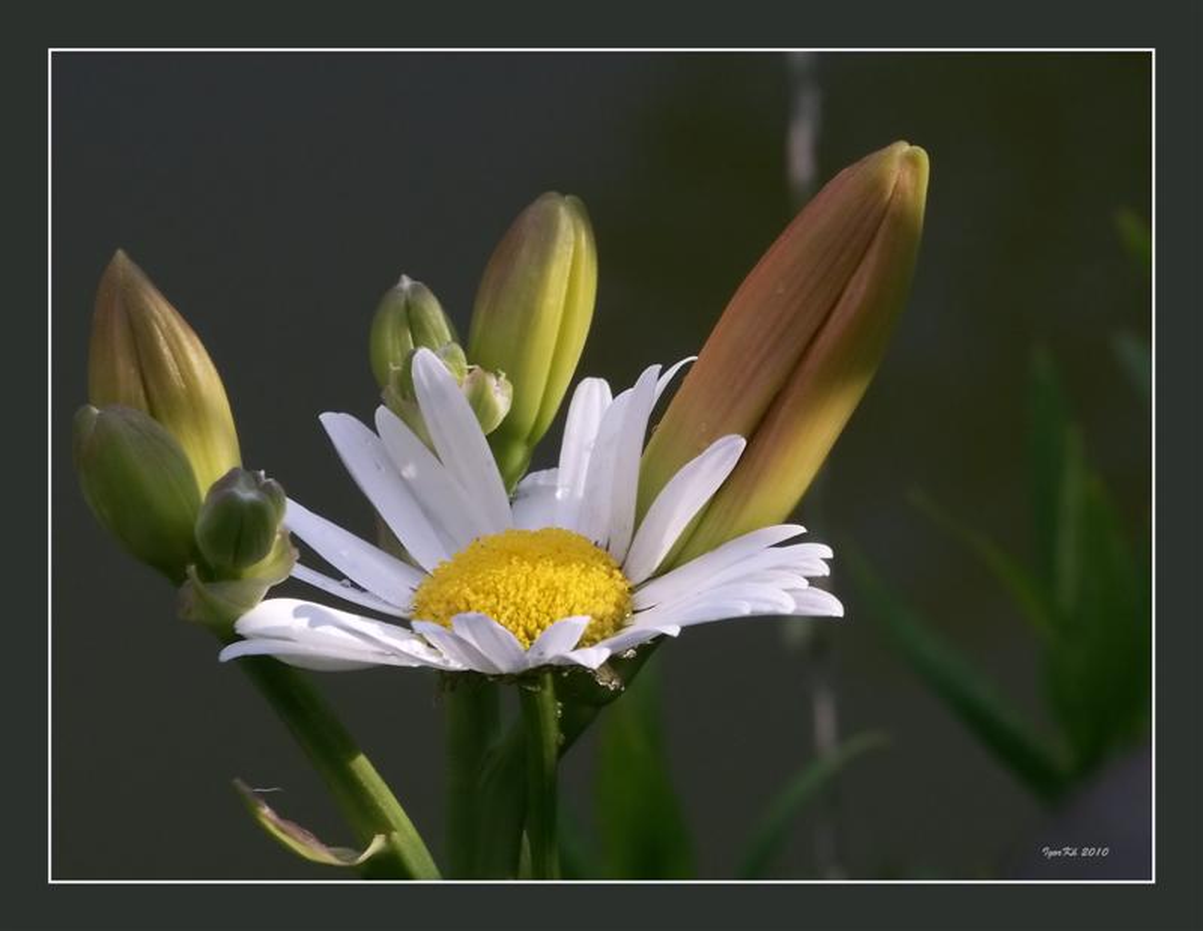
**Any idea how far the large unopened bud near (796,345) is from the spot at pixel (498,536) (mm)?**
Approximately 38 millimetres.

**Could you estimate how far the daisy flower near (524,548) is from the camera (mm)?**
Approximately 258 millimetres.

**Estimate the distance from the camera to the large unopened bud near (796,345). [mm]**
Approximately 255 millimetres.

**which one is more distant the spot at pixel (498,536) or the spot at pixel (110,682)**
The spot at pixel (110,682).

**What distance is the yellow pollen disc near (530,584) from the camera at (mm)?**
Approximately 253 millimetres.

